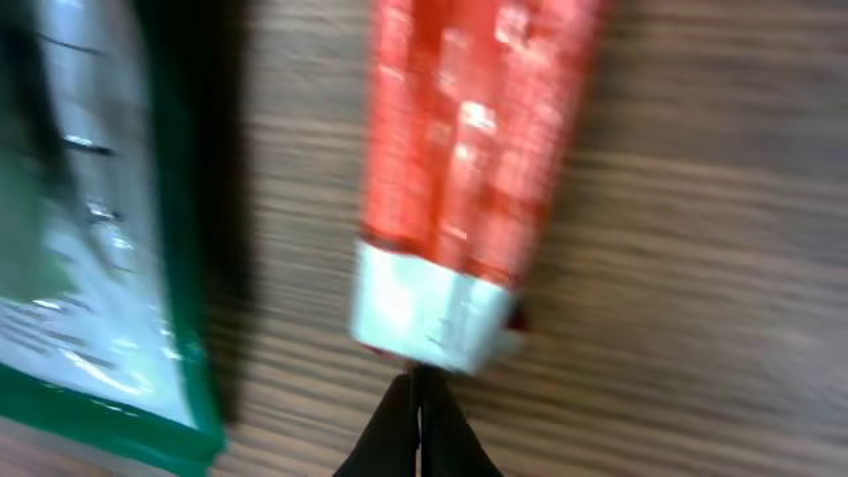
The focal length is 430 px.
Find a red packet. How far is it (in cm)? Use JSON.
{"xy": [481, 64], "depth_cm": 5.4}
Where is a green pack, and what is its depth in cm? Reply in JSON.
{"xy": [107, 384], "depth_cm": 10.8}
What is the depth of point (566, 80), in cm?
5.3
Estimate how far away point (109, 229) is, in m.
0.073
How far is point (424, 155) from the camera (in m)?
0.060
